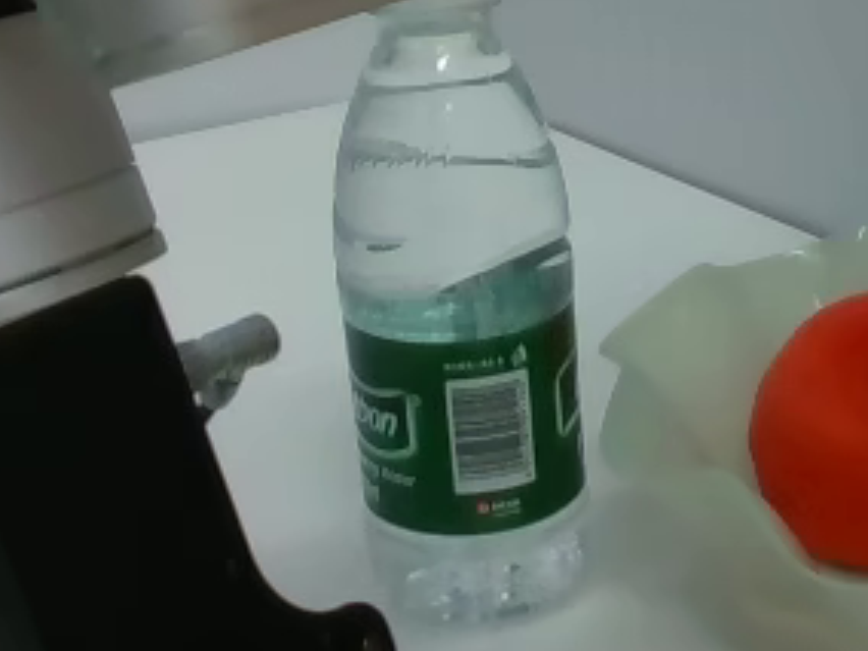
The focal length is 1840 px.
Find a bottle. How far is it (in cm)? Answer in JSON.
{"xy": [456, 264], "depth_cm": 44.8}
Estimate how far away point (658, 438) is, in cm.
48.2
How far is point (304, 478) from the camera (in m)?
0.573
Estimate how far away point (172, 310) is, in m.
0.716
